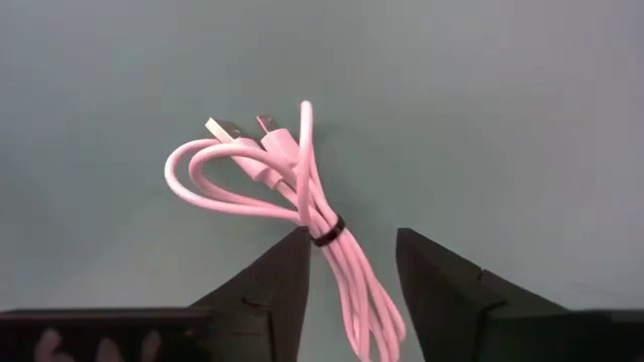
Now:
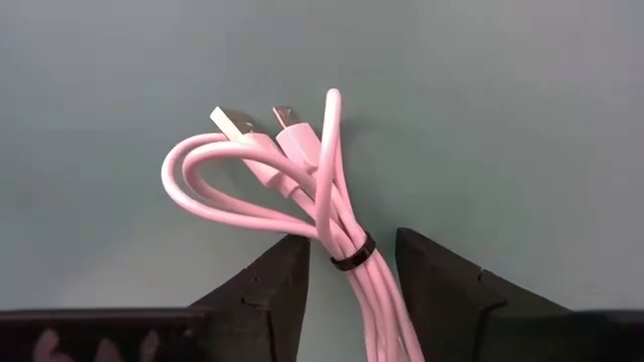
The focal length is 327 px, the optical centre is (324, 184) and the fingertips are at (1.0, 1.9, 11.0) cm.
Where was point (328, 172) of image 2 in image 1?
[306, 166]
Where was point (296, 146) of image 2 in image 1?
[278, 147]
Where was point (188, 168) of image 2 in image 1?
[190, 166]
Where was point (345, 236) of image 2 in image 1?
[321, 218]
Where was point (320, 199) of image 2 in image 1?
[300, 187]
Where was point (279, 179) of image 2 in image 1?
[266, 174]
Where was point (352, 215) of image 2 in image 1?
[325, 201]
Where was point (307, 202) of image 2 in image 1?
[289, 192]
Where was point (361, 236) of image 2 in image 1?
[333, 217]
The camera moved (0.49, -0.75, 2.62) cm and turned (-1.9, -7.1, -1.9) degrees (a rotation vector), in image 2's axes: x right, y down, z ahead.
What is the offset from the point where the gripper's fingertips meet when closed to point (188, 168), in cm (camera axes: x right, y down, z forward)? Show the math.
Same point in image 1: (190, 166)
Lens distortion: small
With the camera's turn undone = (190, 166) rotated by (1.9, 7.1, 1.9) degrees = (236, 152)
Shift in x = 236 - 188 = 48 px
Pixels from centre = 236 - 324 = -88 px
Depth = (focal length × move right - pixels from centre × move ahead) / shift = (327 × 0.49 - (-88) × 2.62) / 48 = (160.23 - (-230.56)) / 48 = 390.79 / 48 = 8.1 cm
Right of the camera = (x - centre x) × depth / focal length = (188 - 324) × 8.1 / 327 = -3.4 cm
Down from the camera = (y - centre y) × depth / focal length = (168 - 184) × 8.1 / 327 = -0.4 cm
Offset = (right, down, depth) - fingertips = (-3.4, -0.4, 8.1) - (1.0, 1.9, 11.0) = (-4.4, -2.3, -2.9) cm
Between the fingers? no
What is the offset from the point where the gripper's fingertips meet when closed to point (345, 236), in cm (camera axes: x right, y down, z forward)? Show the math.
Same point in image 1: (321, 218)
Lens distortion: small
With the camera's turn undone = (321, 218) rotated by (1.9, 7.1, 1.9) degrees = (361, 208)
Shift in y = 208 - 236 = -28 px
Pixels from centre = 208 - 184 = 24 px
Depth = (focal length × move down - pixels from centre × move ahead) / shift = (327 × (-0.75) - 24 × 2.62) / (-28) = (-245.25 - 62.88) / (-28) = -308.13 / (-28) = 11.0 cm
Right of the camera = (x - centre x) × depth / focal length = (345 - 324) × 11.0 / 327 = 0.7 cm
Down from the camera = (y - centre y) × depth / focal length = (236 - 184) × 11.0 / 327 = 1.7 cm
Offset = (right, down, depth) - fingertips = (0.7, 1.7, 11.0) - (1.0, 1.9, 11.0) = (-0.3, -0.2, 0.0) cm
Between the fingers? yes
